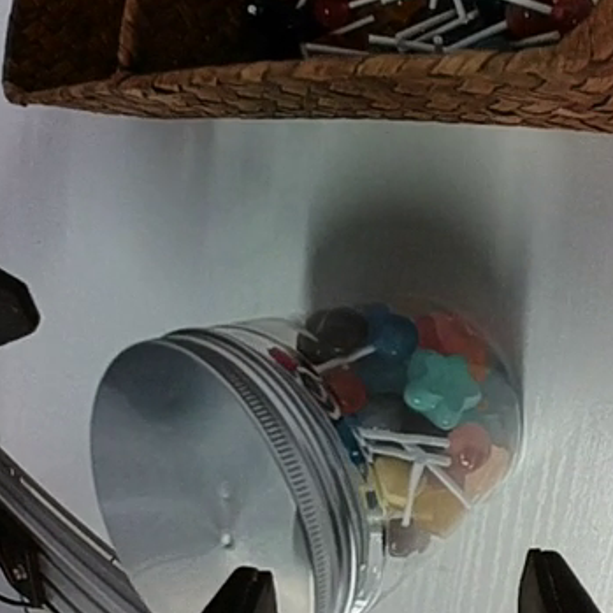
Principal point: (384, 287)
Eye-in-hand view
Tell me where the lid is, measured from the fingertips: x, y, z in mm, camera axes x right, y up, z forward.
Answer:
(-36, 10, 24)
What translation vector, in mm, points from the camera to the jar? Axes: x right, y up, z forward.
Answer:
(-13, -31, 114)
